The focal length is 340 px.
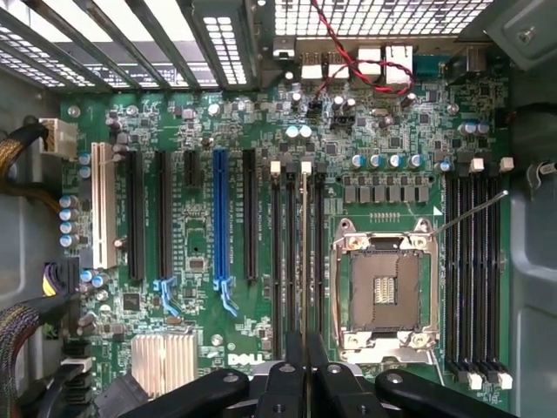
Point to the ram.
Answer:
(305, 260)

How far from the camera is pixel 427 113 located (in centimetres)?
24.5

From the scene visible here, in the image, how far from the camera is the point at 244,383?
9.9 centimetres

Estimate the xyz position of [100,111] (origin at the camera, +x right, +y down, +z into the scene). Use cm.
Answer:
(-12.7, -7.3, 24.4)

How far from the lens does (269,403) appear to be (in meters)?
0.086

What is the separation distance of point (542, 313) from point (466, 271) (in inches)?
1.97

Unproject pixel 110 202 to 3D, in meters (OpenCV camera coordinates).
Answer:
(-0.117, -0.007, 0.238)

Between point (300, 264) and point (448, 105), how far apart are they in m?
0.156

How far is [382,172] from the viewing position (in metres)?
0.246

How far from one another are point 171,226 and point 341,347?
0.149m

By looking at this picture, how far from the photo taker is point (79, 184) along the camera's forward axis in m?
0.243

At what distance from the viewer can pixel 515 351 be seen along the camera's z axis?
24.1 centimetres

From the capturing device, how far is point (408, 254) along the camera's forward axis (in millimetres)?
245

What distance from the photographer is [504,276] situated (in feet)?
0.808

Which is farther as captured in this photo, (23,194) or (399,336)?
(399,336)

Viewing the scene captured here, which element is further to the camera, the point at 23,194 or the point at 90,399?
the point at 90,399

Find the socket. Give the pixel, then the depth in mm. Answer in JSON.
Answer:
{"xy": [385, 293], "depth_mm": 247}

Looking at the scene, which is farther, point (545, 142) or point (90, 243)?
point (90, 243)
